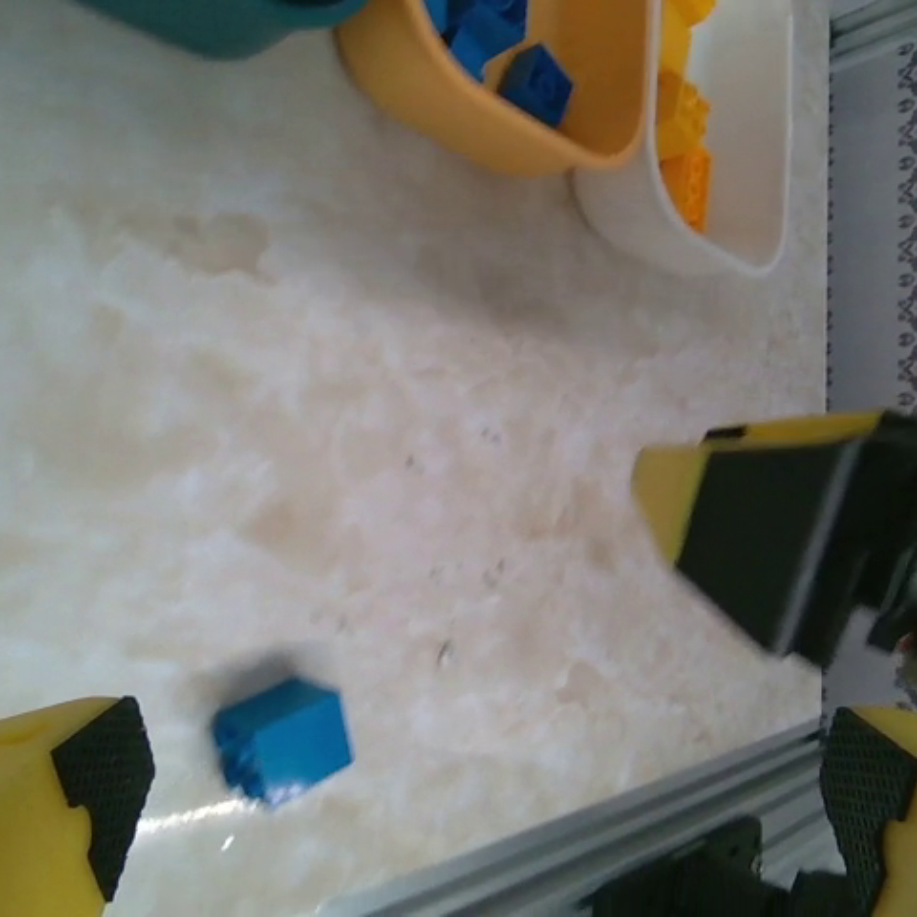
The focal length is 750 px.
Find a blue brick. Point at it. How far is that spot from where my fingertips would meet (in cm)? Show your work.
Where the fingertips would meet: pixel (486, 739), depth: about 9.4 cm
Blue brick: pixel (283, 740), depth: about 27.9 cm
Ahead = object depth - fingertip depth = 27.9 - 9.4 = 18.5 cm
Right of the fingertips: about -7.4 cm
Down from the fingertips: about 6.8 cm
Total distance = sqrt(ahead^2 + right^2 + down^2) = sqrt(18.5^2 + (-7.4)^2 + 6.8^2) = 21.1 cm
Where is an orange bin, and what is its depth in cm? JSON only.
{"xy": [392, 48], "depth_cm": 30.6}
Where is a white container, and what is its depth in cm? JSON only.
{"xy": [746, 39], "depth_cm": 52.4}
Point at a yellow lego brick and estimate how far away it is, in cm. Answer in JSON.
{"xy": [681, 113], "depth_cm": 46.1}
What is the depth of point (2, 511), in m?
0.24
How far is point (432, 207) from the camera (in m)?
0.37
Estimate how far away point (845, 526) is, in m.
0.19
